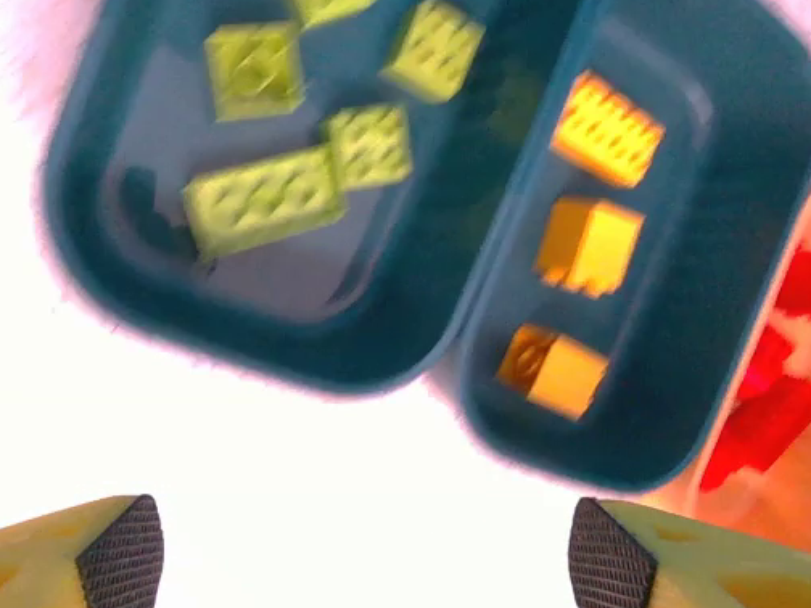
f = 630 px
How far is the green lego at 255,66 beyond where the jaws currently end, along the gripper axis? I need it in millimetres.
The green lego at 255,66 is 199 millimeters ahead.

How far is the green square brick at 369,140 beyond where the jaws currently end, along the gripper axis? I need it in millimetres.
The green square brick at 369,140 is 211 millimeters ahead.

Does the ray from the fingers go within 20 millimeters of the green square brick at 369,140?
yep

Determine the left-right offset of the green lego at 255,66 from the fingertips. I need it in millimetres.
46 millimeters to the left, roughly.

